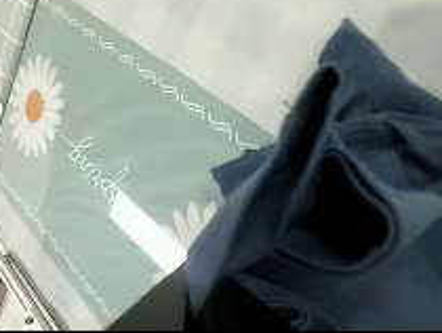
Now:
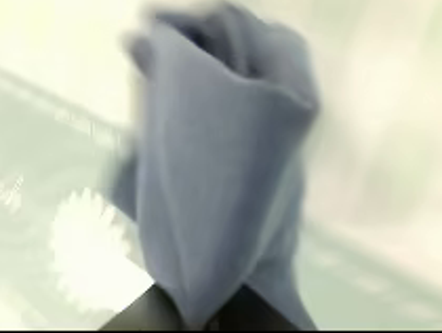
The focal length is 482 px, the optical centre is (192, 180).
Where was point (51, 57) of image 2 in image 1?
[196, 27]
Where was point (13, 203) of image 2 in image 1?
[114, 192]
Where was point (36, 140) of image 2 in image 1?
[156, 125]
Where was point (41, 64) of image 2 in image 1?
[179, 33]
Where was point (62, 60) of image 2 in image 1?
[210, 32]
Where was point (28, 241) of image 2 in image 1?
[125, 241]
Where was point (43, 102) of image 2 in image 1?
[173, 81]
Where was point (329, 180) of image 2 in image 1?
out of view
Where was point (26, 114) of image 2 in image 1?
[147, 92]
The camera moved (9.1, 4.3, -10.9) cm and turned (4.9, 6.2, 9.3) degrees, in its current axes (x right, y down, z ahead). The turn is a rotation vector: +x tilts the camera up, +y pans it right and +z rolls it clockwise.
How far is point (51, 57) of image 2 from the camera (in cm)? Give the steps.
In image 1: (196, 27)
Lens distortion: small
With the camera's turn undone = (196, 27) rotated by (-4.9, -6.2, -9.3) degrees = (123, 76)
Shift in x = 123 − 51 = 72 px
Pixels from centre = 123 − 192 = -69 px
Depth = (focal length × move right − pixels from centre × move ahead) ÷ shift = (482 × 9.1 − (-69) × (-10.9)) ÷ 72 = (4386.2 − 752.1) ÷ 72 = 3634.1 ÷ 72 = 50.5 cm
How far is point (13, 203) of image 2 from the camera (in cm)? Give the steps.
In image 1: (114, 192)
Lens distortion: small
With the camera's turn undone = (114, 192) rotated by (-4.9, -6.2, -9.3) degrees = (65, 251)
Shift in x = 65 − 13 = 52 px
Pixels from centre = 65 − 192 = -127 px
Depth = (focal length × move right − pixels from centre × move ahead) ÷ shift = (482 × 9.1 − (-127) × (-10.9)) ÷ 52 = (4386.2 − 1384.3) ÷ 52 = 3001.9 ÷ 52 = 57.7 cm
